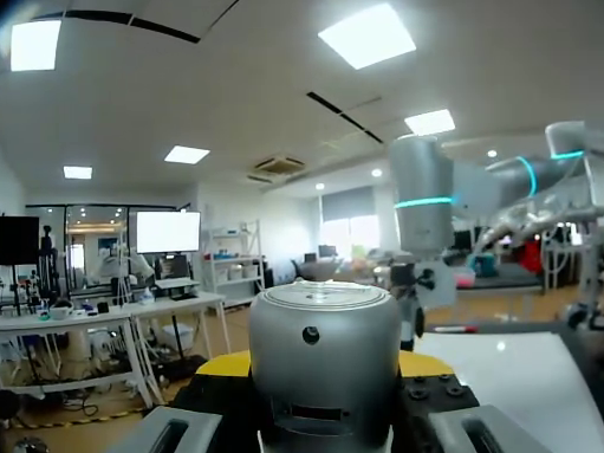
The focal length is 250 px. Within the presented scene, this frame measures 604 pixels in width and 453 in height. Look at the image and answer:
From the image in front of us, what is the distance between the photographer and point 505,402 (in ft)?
0.782

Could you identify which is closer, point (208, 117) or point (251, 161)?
point (208, 117)

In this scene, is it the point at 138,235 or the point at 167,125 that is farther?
the point at 167,125

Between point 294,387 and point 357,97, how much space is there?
284.2 centimetres

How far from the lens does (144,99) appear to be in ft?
6.392

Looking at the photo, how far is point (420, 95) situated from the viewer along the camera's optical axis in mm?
2277

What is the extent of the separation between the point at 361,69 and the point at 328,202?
4.271m

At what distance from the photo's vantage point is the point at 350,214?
5.762 meters

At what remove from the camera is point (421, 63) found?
68.75 inches

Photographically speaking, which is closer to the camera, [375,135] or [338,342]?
[338,342]

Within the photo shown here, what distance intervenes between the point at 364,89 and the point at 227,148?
2.149m

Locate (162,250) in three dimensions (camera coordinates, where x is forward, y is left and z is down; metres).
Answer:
(1.945, 1.226, 0.182)

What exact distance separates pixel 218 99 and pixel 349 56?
137.5cm

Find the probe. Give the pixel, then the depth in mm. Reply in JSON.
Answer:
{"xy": [324, 390], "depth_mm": 63}

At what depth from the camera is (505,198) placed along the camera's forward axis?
36.5 centimetres

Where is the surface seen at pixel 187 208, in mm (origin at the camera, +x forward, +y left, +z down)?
(4999, 2474, -411)

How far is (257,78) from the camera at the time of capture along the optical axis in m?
2.027

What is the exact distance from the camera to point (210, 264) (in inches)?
174.25
